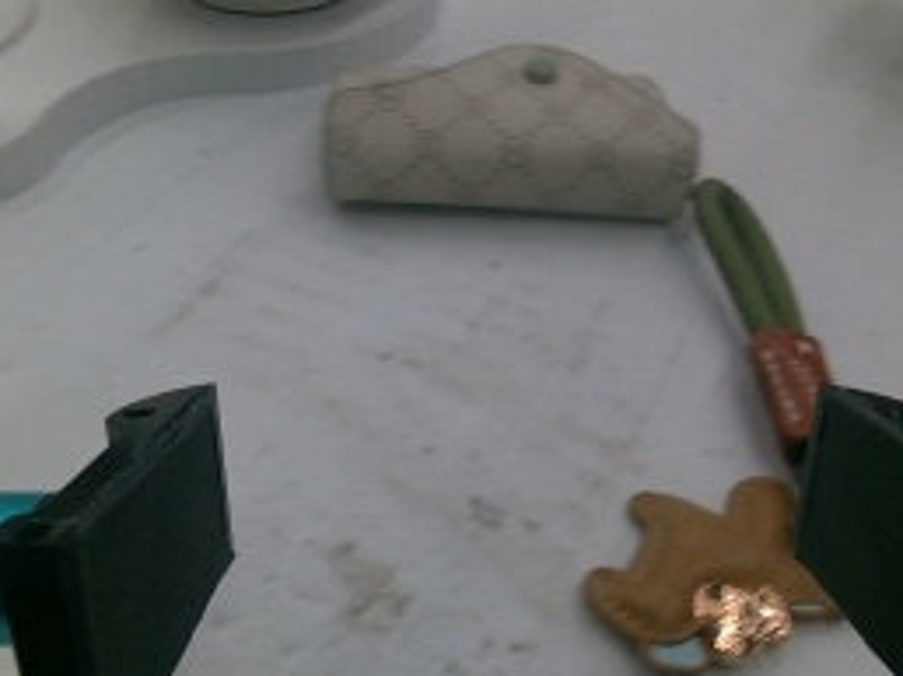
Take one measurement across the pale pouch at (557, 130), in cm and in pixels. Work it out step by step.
Actual span ≈ 10.5 cm
Opposite edges: (326, 117), (697, 138)
Apparent span = sqrt((697 - 326)^2 + (138 - 117)^2) = 372 px
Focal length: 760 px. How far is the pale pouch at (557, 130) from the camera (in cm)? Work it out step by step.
Depth = focal length * actual span / apparent span = 760 * 10.5 / 372 = 21.5 cm
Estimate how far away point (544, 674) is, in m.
0.145
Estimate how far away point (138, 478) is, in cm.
8.0
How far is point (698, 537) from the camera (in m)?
0.160
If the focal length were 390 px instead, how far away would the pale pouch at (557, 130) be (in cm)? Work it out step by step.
Depth = focal length * actual span / apparent span = 390 * 10.5 / 372 = 11.0 cm
